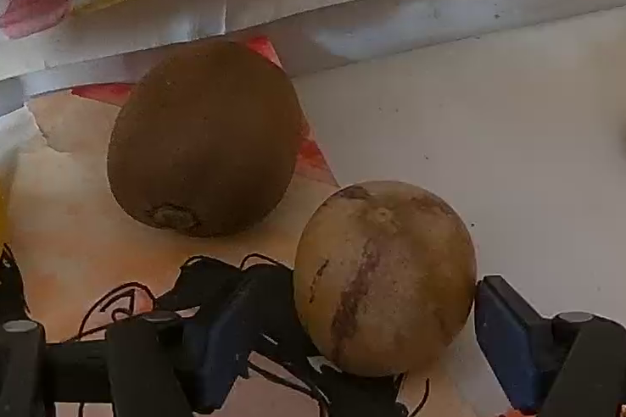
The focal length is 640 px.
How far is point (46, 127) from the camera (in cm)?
20.7
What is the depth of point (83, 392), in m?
0.086
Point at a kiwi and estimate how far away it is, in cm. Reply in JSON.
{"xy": [204, 144], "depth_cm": 16.8}
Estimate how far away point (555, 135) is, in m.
0.230
